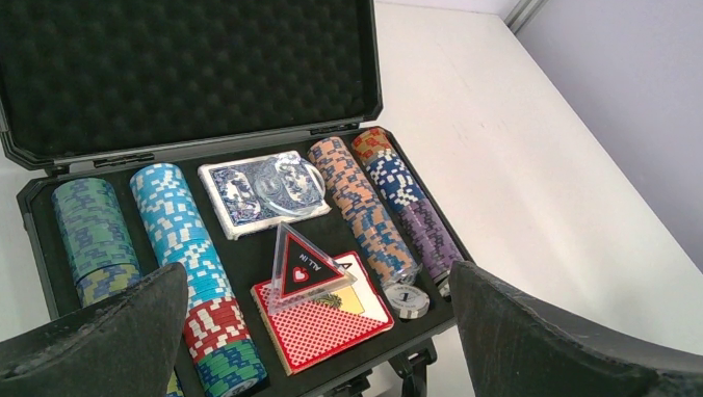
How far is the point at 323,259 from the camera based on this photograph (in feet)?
1.08

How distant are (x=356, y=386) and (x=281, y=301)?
0.263 feet

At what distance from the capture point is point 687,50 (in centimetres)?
70.6

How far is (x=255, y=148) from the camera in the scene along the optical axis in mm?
397

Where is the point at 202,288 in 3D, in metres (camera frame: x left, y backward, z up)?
(0.096, -0.279, -0.058)

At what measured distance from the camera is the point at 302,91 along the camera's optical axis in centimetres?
43.3

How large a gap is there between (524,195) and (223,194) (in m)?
0.42

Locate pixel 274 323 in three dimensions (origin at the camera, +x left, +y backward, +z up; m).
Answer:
(0.052, -0.295, -0.085)

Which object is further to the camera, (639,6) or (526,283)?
(639,6)

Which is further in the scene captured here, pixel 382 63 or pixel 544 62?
pixel 544 62

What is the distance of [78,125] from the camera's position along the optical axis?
12.52 inches

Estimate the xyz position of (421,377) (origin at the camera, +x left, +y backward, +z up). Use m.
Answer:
(-0.055, -0.347, -0.141)

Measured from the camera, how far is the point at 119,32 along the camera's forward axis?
334mm

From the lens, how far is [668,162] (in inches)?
29.22

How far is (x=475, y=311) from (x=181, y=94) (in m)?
0.32

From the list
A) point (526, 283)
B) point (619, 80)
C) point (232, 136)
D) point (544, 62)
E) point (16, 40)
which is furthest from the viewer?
point (544, 62)

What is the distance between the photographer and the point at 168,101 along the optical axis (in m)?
0.36

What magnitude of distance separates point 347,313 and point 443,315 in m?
0.09

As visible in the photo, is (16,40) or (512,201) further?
(512,201)

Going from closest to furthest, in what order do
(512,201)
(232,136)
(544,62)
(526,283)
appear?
(232,136) < (526,283) < (512,201) < (544,62)

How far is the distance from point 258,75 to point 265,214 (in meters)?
0.14

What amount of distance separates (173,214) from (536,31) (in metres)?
0.83

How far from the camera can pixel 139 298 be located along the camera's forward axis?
0.346 ft
